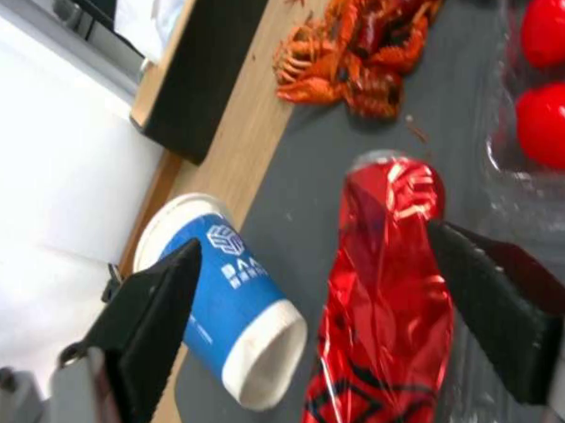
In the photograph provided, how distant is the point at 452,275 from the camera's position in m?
0.104

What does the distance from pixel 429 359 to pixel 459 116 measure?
11.5cm

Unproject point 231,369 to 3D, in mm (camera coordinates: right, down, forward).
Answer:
(-30, 71, 181)

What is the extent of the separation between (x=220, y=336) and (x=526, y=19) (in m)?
0.214

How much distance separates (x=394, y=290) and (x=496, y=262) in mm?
66

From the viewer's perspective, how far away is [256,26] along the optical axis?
38.2 centimetres

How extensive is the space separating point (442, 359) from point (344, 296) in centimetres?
5.5

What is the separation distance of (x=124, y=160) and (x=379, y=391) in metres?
0.390

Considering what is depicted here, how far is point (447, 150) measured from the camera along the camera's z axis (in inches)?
7.31

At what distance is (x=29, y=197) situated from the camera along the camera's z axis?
367 millimetres

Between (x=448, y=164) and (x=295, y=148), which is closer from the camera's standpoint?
(x=448, y=164)

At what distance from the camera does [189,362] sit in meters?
0.318

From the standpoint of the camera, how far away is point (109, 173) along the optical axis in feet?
1.329

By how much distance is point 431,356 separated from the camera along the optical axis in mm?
134

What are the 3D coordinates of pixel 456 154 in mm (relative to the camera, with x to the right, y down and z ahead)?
(103, -25, 180)

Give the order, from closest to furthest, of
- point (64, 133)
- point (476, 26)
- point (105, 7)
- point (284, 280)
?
point (476, 26) → point (284, 280) → point (64, 133) → point (105, 7)

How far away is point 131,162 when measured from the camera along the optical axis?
41.7 cm

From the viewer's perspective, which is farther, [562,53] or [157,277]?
[562,53]

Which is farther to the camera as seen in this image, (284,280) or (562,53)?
(284,280)

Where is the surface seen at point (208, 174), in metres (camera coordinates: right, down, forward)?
(-0.092, -0.035, 0.386)

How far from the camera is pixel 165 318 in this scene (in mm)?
91

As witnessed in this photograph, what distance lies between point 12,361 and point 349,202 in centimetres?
52.4

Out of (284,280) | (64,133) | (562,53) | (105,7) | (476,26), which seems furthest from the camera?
(105,7)
